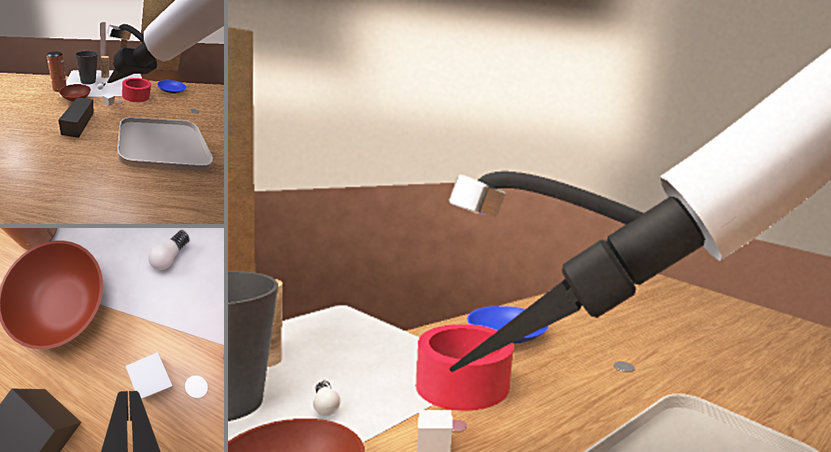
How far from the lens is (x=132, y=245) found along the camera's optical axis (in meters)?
0.232

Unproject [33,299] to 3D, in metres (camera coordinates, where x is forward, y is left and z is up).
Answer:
(0.244, 0.081, 0.043)

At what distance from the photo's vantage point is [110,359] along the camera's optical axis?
214 millimetres

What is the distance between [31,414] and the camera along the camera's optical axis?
17.3 centimetres

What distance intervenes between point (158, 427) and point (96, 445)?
2.24 inches

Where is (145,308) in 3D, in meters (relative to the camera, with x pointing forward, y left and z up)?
(0.214, -0.032, 0.029)

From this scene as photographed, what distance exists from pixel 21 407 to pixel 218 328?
6.74 inches

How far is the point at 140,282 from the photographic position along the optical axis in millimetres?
221

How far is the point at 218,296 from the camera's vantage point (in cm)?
19.7

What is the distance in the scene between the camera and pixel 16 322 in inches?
8.95

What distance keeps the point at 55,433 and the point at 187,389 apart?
0.109 m

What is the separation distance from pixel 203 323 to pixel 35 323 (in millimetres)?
162

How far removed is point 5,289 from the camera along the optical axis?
0.230 metres

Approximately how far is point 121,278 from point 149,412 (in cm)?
13.0

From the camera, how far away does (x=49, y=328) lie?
23.3 cm

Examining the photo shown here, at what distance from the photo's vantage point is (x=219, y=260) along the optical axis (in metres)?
0.204

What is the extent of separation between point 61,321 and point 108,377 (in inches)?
2.91

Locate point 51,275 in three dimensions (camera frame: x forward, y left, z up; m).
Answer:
(0.243, 0.063, 0.067)
